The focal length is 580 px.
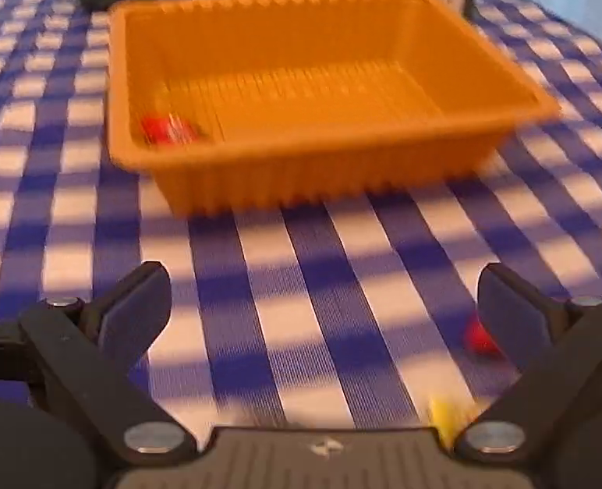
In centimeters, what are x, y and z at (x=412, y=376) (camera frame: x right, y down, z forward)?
(5.1, 6.3, 26.5)

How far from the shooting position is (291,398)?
0.255 meters

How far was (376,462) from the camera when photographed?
6.2cm

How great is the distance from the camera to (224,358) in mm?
272

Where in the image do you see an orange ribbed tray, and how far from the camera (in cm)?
(318, 147), 30.3 cm

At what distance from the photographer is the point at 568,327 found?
0.315 feet

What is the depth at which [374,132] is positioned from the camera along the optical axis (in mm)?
309

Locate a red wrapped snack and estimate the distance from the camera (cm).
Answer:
(170,129), 33.0 cm

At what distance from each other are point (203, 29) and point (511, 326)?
39.1cm

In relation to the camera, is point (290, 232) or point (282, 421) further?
point (290, 232)

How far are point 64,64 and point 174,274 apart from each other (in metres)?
0.293

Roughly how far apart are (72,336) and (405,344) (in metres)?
0.215

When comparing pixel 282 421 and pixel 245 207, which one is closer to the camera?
pixel 282 421

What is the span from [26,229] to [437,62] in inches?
13.17

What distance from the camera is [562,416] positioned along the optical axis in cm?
6.7

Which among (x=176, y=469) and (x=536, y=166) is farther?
(x=536, y=166)

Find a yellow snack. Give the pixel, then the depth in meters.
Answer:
(447, 412), 0.242 meters

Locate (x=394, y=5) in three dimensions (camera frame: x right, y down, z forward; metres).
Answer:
(0.081, -0.204, 0.466)

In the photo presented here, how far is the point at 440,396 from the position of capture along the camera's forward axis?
255 mm

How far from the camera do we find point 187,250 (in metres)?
0.324
